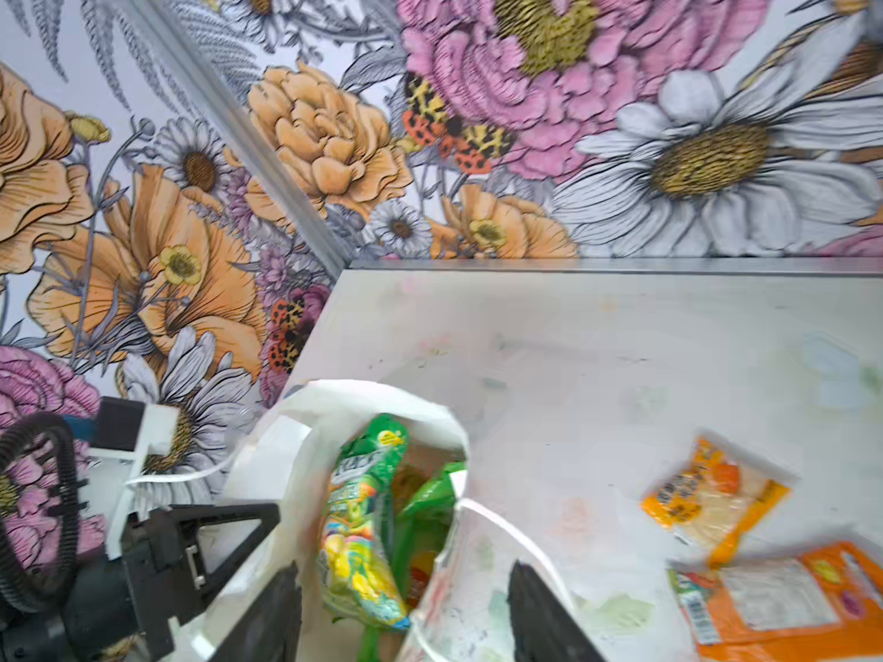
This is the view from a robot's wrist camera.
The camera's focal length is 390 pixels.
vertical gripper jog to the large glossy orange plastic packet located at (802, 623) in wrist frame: 22 centimetres down
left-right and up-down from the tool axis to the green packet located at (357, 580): 3 centimetres left; 18 centimetres down
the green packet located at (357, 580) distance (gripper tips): 22 centimetres
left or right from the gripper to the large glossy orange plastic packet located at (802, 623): Right
